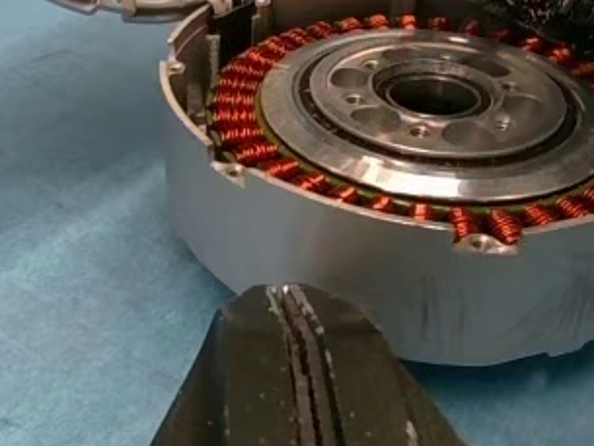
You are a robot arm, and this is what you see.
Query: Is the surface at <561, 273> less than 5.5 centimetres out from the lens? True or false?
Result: False
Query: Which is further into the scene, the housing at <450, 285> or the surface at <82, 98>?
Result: surface at <82, 98>
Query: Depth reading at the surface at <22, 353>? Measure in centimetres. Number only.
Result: 11.9
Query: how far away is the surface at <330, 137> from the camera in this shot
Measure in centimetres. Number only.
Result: 12.7
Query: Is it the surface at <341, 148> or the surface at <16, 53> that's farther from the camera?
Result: surface at <16, 53>
